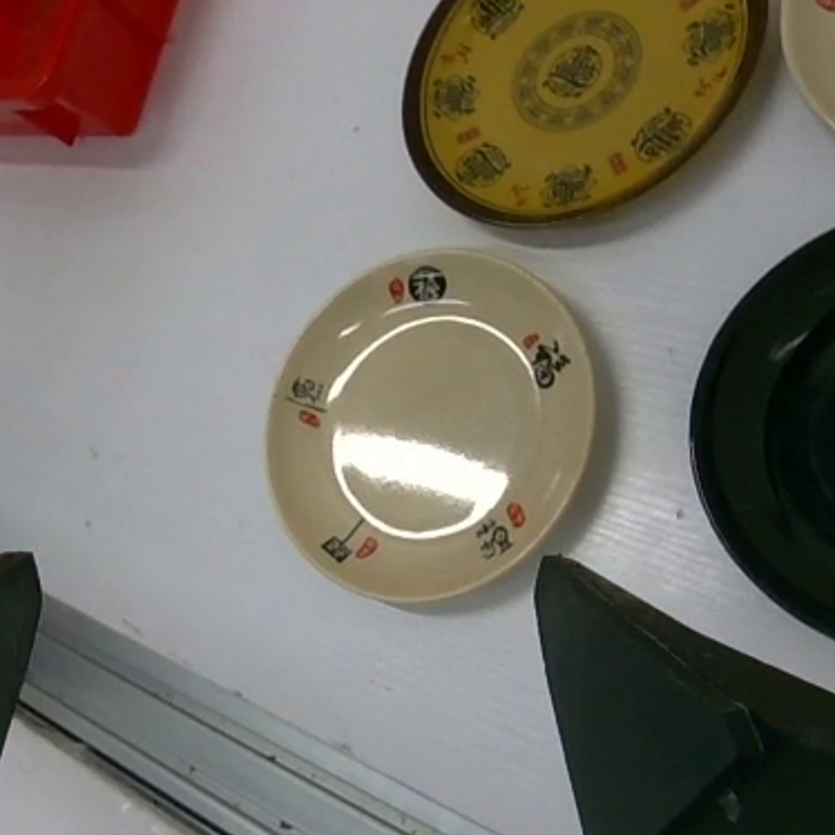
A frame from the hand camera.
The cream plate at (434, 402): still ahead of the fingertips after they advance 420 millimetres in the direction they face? no
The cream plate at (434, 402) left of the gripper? no
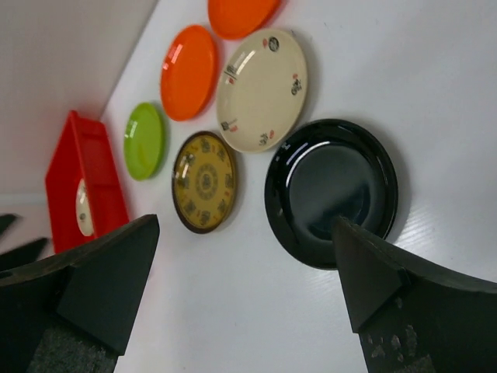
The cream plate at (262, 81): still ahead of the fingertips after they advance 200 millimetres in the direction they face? yes
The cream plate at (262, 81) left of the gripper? no
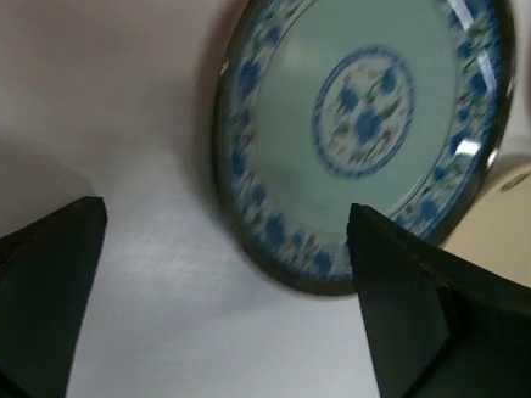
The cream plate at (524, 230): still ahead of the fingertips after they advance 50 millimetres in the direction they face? yes
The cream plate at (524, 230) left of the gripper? no
